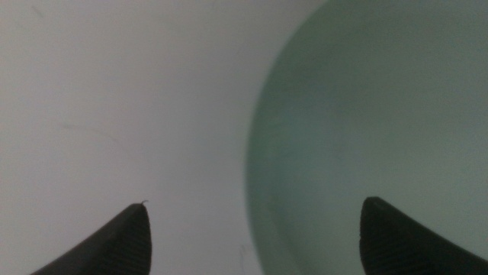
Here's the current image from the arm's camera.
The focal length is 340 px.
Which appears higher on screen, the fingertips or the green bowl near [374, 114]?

the green bowl near [374, 114]

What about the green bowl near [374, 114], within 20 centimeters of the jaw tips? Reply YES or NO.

YES

